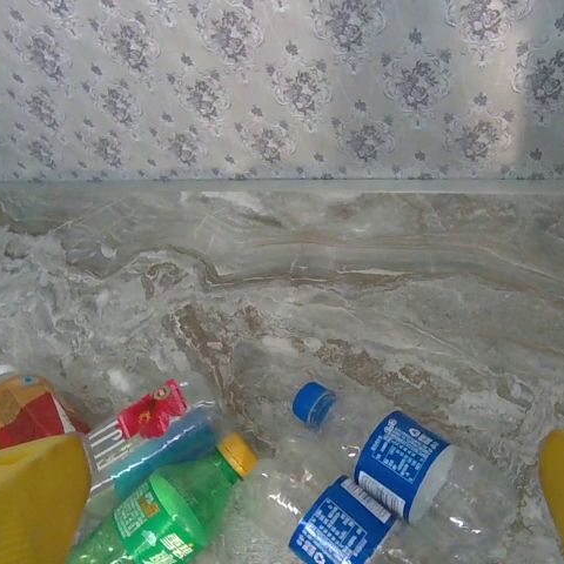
In this shot, the vertical image direction of the green bottle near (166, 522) with respect to the blue cap near (315, 400) is down.
The gripper backs away from the yellow cap near (234, 449) by moving to the right.
The correct sideways move for the gripper to line up with the green bottle is to the left.
